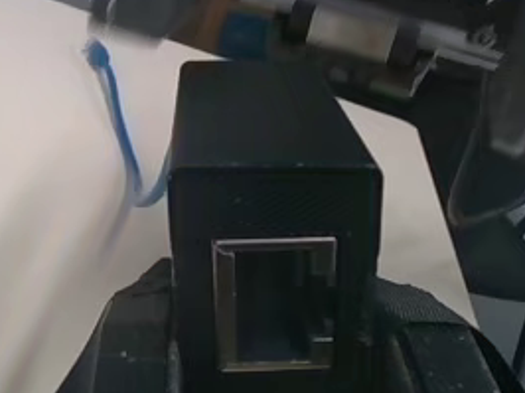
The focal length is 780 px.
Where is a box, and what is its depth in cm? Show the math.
Position in the image: (275, 245)
Opposite edges: (178, 344), (366, 344)
Size in pixels = 366 − 178 = 188 px
True size ≈ 1.8 cm
Distance from the camera = focal length × true size / size in pixels = 780 × 1.8 / 188 = 7.5 cm
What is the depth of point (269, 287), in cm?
7.6
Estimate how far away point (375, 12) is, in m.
0.159
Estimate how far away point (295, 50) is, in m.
0.172
